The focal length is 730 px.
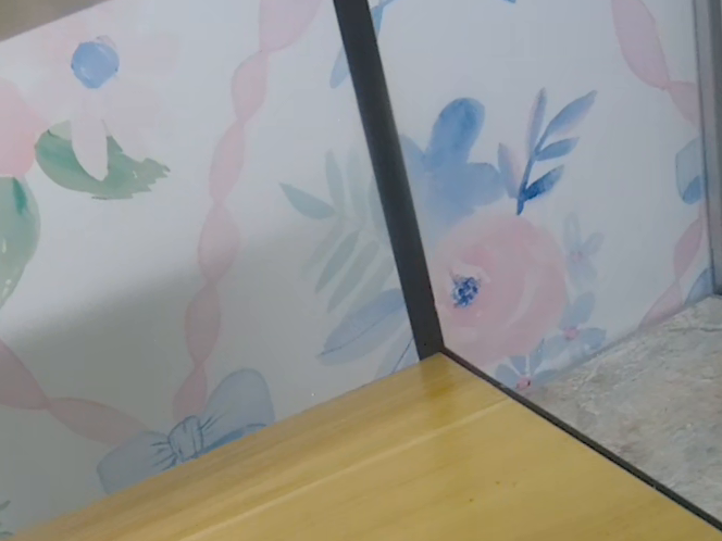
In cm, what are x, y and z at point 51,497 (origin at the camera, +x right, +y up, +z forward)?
(-22.2, -15.2, 48.0)

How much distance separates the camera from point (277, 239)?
0.54 metres

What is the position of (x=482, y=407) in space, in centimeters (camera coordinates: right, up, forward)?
(4.1, -4.7, 27.3)

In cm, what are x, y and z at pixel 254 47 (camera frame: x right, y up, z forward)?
(-7.6, 14.0, 51.8)

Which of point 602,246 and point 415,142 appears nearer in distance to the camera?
point 415,142

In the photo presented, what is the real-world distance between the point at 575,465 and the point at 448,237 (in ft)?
1.27

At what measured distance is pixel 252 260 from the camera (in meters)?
0.54

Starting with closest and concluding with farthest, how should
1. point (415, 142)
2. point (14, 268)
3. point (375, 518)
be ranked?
point (375, 518), point (14, 268), point (415, 142)

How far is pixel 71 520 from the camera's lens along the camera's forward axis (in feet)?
0.87

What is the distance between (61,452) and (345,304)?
0.780 ft

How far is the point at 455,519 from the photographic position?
0.22 metres

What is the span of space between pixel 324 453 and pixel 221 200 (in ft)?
0.94

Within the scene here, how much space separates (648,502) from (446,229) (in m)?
0.41

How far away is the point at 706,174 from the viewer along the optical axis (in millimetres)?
718

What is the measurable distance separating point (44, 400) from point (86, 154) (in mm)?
159

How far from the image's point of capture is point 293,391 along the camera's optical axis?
0.56 meters

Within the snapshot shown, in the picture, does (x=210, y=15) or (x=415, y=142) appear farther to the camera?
(x=415, y=142)

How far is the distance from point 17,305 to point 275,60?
0.777 feet

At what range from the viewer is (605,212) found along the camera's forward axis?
0.68 meters

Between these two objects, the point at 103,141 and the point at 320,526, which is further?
the point at 103,141

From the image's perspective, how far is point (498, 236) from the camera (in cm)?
63.4

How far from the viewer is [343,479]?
25.0 cm

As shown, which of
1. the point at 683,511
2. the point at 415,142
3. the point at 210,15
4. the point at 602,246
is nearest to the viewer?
the point at 683,511
